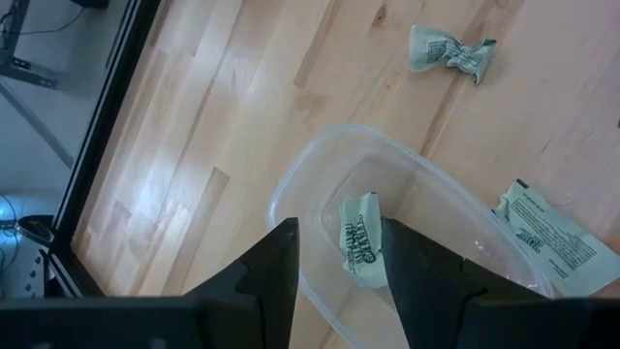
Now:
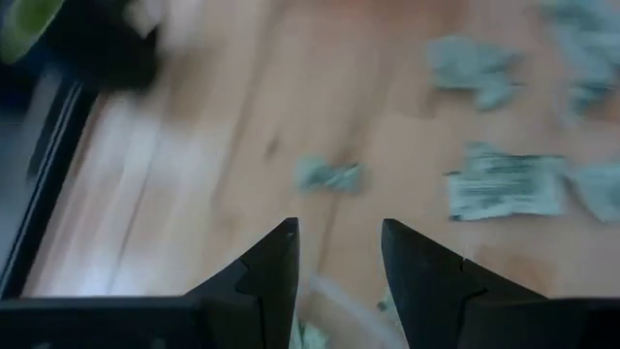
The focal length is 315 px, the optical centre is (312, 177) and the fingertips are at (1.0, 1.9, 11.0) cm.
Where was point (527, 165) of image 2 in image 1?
out of view
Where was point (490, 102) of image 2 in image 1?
out of view
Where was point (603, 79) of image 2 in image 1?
out of view
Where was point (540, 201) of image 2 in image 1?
out of view
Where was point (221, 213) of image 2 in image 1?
[302, 95]
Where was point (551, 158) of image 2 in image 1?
out of view
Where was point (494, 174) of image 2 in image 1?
out of view
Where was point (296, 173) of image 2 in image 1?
[410, 45]
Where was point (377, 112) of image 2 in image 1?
out of view
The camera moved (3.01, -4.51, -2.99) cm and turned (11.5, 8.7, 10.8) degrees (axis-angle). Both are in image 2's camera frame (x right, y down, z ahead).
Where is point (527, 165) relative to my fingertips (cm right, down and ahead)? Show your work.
Same point in image 1: out of view, so can't triangulate
Depth by eye: about 19.3 cm
Right of the camera = (x - centre x) * depth / focal length = (527 - 312) * 19.3 / 315 = 13.2 cm
Down from the camera = (y - centre y) * depth / focal length = (165 - 177) * 19.3 / 315 = -0.7 cm
Offset = (right, down, depth) - fingertips = (13.2, -0.7, 19.3) - (1.0, 1.9, 11.0) = (12.2, -2.6, 8.3) cm
Between the fingers? no
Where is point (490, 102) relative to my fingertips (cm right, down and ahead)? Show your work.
Same point in image 1: out of view, so can't triangulate
Depth by eye: about 21.0 cm
Right of the camera: about 12.0 cm
Down from the camera: about -5.1 cm
Offset = (right, down, depth) - fingertips = (12.0, -5.1, 21.0) - (1.0, 1.9, 11.0) = (11.0, -7.0, 10.0) cm
Between the fingers? no
